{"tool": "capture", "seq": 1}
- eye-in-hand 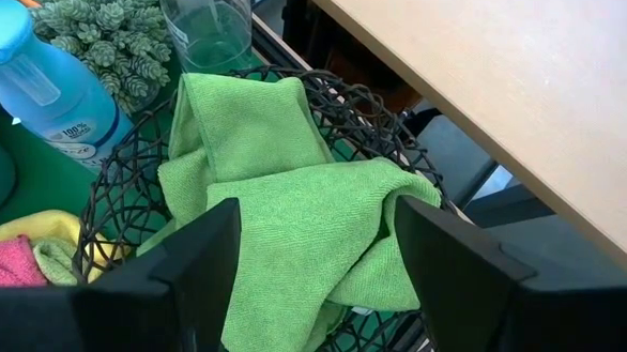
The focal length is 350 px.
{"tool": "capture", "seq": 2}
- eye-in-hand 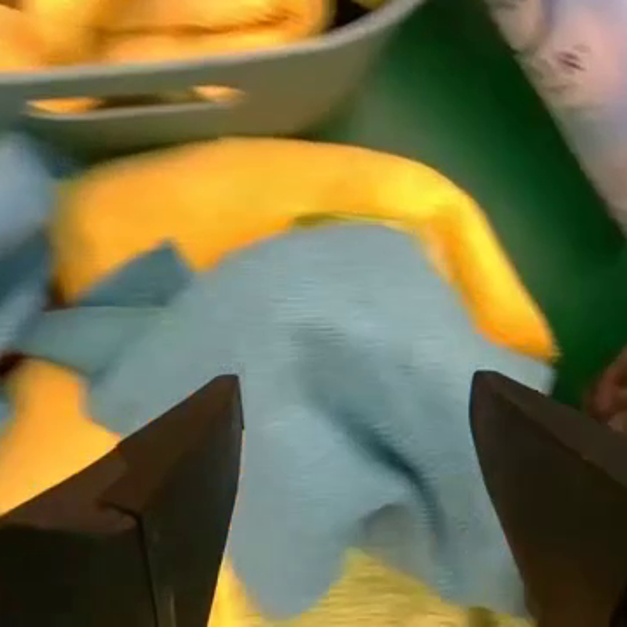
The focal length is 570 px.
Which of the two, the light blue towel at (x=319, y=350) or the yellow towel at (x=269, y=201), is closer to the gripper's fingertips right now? light blue towel
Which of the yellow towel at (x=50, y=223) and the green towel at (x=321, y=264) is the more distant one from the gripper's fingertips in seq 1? yellow towel
